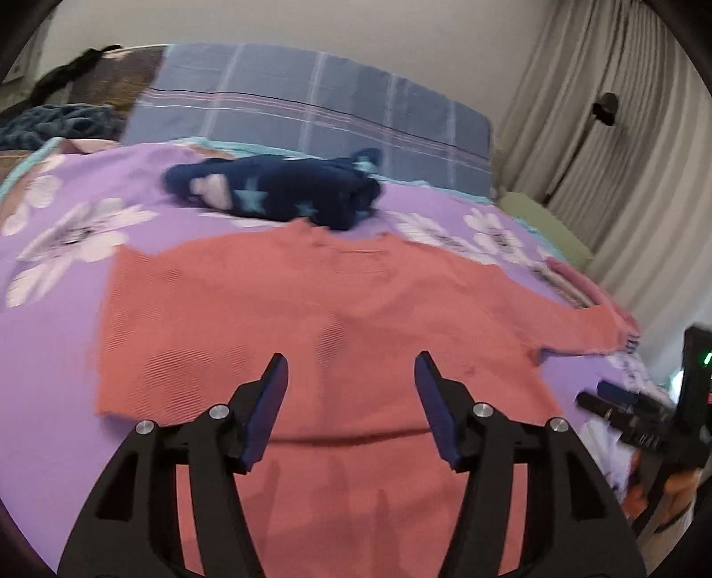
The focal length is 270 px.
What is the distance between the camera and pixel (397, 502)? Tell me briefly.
Estimated at 129 millimeters.
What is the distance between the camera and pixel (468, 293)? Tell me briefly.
Estimated at 325 millimeters.
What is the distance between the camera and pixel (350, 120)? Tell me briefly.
Estimated at 829 millimeters.
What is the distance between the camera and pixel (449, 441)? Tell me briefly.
Estimated at 71 millimeters.
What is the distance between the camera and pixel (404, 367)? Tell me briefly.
Estimated at 219 millimeters.
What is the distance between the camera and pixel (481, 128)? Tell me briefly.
Estimated at 1063 millimeters.
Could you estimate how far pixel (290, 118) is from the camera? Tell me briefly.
About 733 millimeters from the camera.
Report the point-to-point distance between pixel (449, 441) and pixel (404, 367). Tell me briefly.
Looks like 150 millimeters.
